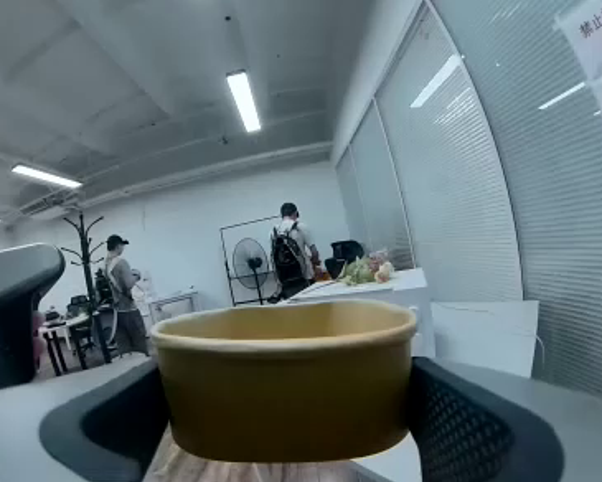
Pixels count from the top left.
Prompt: Which would the camera see as farther away: the container at column 286, row 383 or point column 210, row 218?
Response: point column 210, row 218

Prompt: Who's closer to the camera, point column 126, row 38 or point column 116, row 73?
Response: point column 126, row 38

Prompt: Nearer to camera: point column 421, row 106, or point column 160, row 167?
Response: point column 421, row 106

Prompt: Point column 79, row 94 and the container at column 286, row 383: distance, in m?
Response: 4.59

